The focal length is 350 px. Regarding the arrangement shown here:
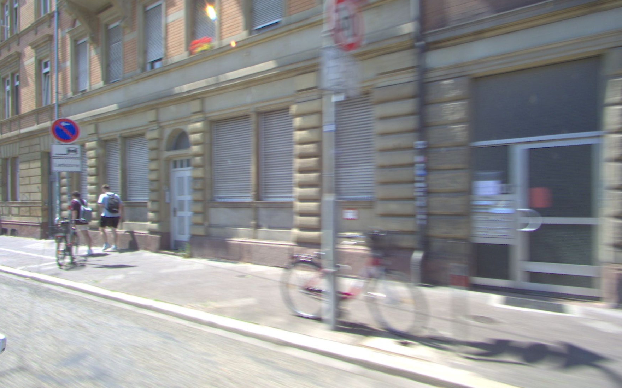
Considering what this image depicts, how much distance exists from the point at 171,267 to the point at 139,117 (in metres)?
5.06

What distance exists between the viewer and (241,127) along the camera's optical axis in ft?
28.0

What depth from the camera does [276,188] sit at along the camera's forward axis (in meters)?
7.88

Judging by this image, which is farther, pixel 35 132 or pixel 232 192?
pixel 35 132

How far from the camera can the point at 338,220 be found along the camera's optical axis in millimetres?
3891

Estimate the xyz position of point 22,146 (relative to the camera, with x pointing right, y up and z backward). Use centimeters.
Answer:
(-1234, 195, -1494)

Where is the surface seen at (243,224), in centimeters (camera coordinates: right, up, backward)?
(-159, -70, -817)

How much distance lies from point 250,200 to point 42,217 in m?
10.7

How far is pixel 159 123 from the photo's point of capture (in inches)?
387

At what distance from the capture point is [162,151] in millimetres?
9814

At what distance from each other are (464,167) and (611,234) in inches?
80.6

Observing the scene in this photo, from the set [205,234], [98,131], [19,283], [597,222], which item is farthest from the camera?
[98,131]

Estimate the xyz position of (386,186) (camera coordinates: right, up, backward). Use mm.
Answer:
(1355, 134, -6204)

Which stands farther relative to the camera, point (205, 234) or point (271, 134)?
point (205, 234)

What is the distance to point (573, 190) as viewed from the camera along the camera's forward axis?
4949 mm

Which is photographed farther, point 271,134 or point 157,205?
point 157,205

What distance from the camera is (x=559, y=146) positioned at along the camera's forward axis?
5079 mm

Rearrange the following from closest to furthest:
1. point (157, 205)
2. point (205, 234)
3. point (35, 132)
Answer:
point (205, 234)
point (157, 205)
point (35, 132)

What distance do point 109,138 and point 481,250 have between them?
11277 millimetres

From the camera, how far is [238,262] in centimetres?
787

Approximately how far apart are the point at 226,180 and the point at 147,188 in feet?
11.0

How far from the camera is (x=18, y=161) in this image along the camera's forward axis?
15.3m

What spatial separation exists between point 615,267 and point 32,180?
18.4 metres
